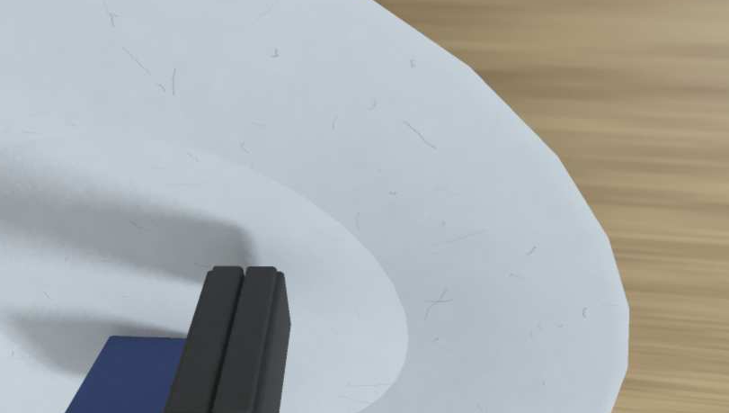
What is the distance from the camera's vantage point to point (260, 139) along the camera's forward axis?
0.097 m

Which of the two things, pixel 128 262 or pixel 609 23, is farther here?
pixel 128 262

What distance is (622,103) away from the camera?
9.3cm

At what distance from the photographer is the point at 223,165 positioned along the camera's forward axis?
0.107 metres

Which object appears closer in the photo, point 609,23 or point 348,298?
point 609,23

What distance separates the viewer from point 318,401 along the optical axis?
0.562 ft

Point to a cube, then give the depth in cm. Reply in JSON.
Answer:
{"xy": [128, 381], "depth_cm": 14.3}

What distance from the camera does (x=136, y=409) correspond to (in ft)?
0.444

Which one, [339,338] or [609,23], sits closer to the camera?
[609,23]

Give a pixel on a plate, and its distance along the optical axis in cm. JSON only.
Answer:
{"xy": [294, 178], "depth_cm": 10.6}

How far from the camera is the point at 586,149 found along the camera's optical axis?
0.329ft

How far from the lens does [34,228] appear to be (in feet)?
0.417

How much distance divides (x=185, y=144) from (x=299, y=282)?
4.8cm

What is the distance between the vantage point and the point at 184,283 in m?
0.136

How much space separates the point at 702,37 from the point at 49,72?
11.7 centimetres

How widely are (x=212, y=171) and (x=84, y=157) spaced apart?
0.030m

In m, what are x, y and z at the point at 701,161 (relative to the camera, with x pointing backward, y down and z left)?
(-0.099, -0.009, -0.069)

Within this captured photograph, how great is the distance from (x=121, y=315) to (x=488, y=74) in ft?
0.420

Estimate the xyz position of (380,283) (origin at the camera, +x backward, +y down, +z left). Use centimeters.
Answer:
(-12.7, 2.0, -0.4)
